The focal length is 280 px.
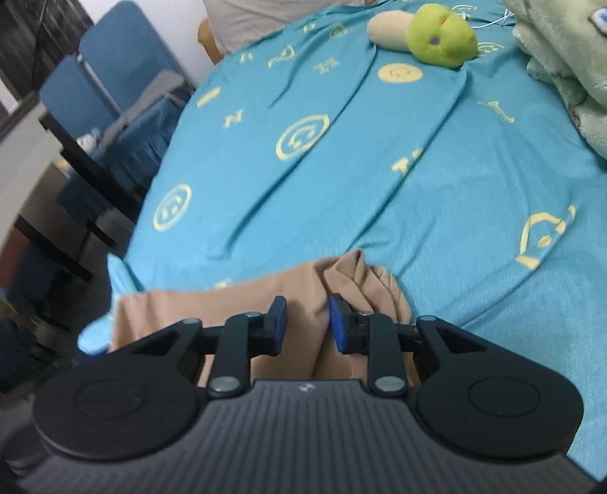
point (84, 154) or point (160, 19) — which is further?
point (160, 19)

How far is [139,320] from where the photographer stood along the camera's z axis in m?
0.158

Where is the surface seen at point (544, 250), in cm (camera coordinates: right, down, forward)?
(16.2, 0.9, 14.4)

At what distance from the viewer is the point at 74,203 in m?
0.964

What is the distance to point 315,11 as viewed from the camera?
0.697 m

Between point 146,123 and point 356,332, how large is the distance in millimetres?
1019

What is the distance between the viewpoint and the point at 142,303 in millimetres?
163

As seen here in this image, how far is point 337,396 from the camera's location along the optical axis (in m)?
0.054

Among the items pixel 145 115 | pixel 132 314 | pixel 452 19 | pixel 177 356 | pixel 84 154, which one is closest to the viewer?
pixel 177 356

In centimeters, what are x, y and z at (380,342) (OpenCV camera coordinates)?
(2.1, 3.0, 7.5)

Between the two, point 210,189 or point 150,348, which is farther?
point 210,189

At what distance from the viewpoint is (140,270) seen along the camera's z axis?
0.314 metres

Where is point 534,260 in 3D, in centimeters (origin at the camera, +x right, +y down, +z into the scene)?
(15.0, 1.5, 14.3)

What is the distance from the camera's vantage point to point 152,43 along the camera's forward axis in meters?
0.889

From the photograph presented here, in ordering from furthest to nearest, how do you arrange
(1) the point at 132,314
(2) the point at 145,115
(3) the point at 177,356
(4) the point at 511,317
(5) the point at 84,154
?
(2) the point at 145,115, (5) the point at 84,154, (1) the point at 132,314, (4) the point at 511,317, (3) the point at 177,356

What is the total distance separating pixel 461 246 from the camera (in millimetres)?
176

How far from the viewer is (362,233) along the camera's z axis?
0.700ft

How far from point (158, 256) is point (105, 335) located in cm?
12.4

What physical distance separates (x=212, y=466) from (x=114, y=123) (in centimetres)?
126.1

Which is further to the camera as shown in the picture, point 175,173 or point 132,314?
point 175,173

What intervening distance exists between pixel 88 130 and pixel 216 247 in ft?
4.670

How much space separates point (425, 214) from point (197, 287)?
0.215 meters

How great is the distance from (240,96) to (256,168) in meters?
0.278
